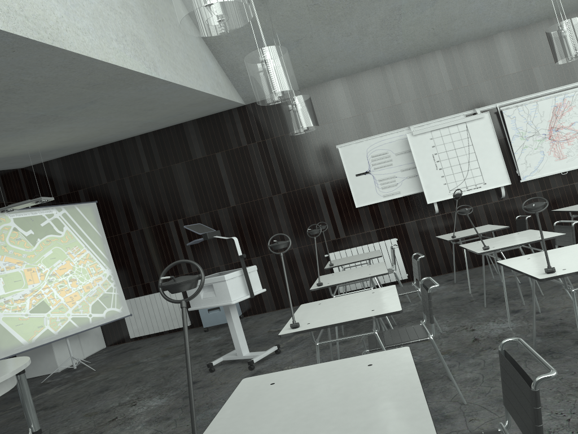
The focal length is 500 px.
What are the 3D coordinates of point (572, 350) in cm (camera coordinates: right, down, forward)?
(187, 88, 330)

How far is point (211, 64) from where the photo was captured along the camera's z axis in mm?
6368

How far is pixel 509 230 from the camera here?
288 inches

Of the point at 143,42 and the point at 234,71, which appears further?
the point at 234,71

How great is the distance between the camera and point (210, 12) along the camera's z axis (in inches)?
91.8

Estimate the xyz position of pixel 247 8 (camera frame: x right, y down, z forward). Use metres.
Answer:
(-0.21, -1.04, 2.50)

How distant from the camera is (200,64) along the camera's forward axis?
5780mm

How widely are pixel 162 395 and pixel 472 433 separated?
3.57m

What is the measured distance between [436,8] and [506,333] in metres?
4.52

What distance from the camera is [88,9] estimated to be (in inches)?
128

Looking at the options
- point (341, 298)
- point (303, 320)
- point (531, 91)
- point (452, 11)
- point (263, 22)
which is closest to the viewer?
point (303, 320)

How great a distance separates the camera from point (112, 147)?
8255 mm

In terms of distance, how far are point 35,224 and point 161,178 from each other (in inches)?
81.2

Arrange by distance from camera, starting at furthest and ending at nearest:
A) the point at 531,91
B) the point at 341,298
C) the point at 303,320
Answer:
the point at 531,91
the point at 341,298
the point at 303,320

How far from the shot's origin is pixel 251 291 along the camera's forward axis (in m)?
4.90

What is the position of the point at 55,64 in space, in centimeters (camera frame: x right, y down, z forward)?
(-141, -92, 302)

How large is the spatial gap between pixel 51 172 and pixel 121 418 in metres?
5.50

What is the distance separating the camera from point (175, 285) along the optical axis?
1477mm

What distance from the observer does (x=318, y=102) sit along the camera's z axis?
776 centimetres

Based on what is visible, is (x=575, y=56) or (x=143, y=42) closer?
(x=143, y=42)

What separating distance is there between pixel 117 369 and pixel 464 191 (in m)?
5.28

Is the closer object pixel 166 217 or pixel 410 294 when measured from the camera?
pixel 410 294

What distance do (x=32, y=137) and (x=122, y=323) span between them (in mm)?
3825
